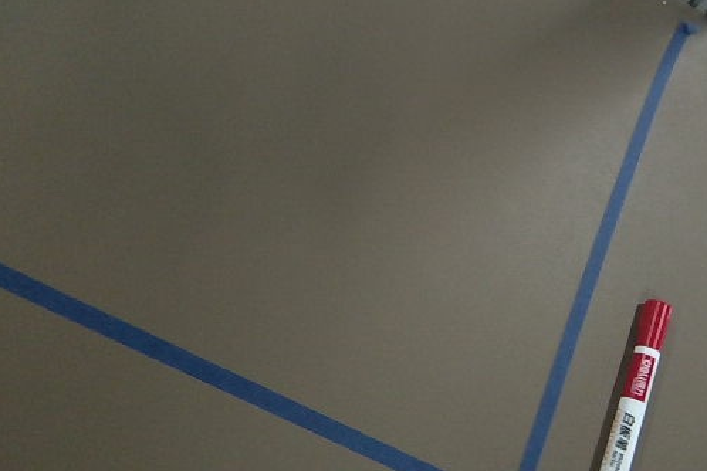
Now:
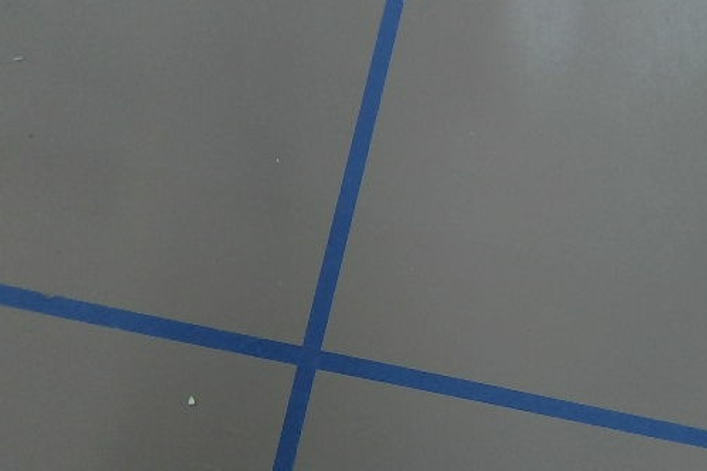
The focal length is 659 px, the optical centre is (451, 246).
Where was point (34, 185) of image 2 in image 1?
out of view
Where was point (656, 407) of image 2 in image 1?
[164, 326]
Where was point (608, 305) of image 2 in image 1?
[147, 205]
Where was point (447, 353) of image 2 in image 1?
out of view
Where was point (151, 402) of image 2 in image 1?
out of view
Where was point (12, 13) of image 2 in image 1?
out of view
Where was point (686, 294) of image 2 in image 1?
[244, 219]
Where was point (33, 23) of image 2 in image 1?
out of view
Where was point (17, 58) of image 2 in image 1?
out of view
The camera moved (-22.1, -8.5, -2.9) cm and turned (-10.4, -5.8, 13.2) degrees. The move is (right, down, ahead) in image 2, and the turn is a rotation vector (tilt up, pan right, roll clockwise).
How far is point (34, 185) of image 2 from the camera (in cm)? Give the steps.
Match in image 1: out of view, so can't triangulate
Estimated depth: about 33.9 cm
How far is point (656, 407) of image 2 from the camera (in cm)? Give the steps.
Match in image 1: (164, 326)
Lens distortion: small
Without the rotation = (164, 326) rotated by (10.4, 5.8, -13.2) degrees = (254, 259)
Parallax in x = 254 - 656 = -402 px
Pixels from centre = 254 - 451 = -197 px
Depth = (focal length * move right - pixels from centre * move ahead) / parallax = (659 * (-22.1) - (-197) * (-2.9)) / (-402) = (-14563.9 - 571.3) / (-402) = -15135.2 / (-402) = 37.6 cm
